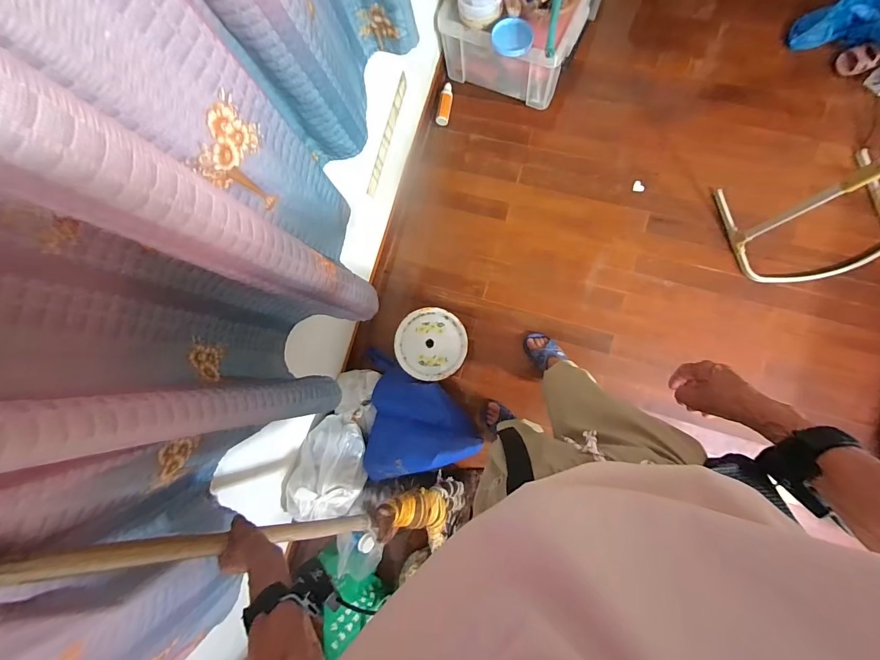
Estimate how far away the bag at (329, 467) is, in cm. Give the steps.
Opposite edges: (347, 417), (298, 521)
Actual size ≈ 32.3 cm
Size in the image = sqrt((347 - 298)^2 + (521 - 417)^2) = 115 px
Focal length ≈ 370 px
Depth = focal length * actual size / size in the image = 370 * 32.3 / 115 = 103.9 cm
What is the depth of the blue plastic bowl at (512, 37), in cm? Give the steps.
Opposite edges: (490, 37), (533, 37)
Actual size ≈ 12.5 cm
Size in the image = 533 - 490 = 43 px
Depth = focal length * actual size / size in the image = 370 * 12.5 / 43 = 107.6 cm
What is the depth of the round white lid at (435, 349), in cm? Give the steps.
Opposite edges: (393, 344), (468, 344)
Actual size ≈ 21.1 cm
Size in the image = 468 - 393 = 75 px
Depth = focal length * actual size / size in the image = 370 * 21.1 / 75 = 104.1 cm
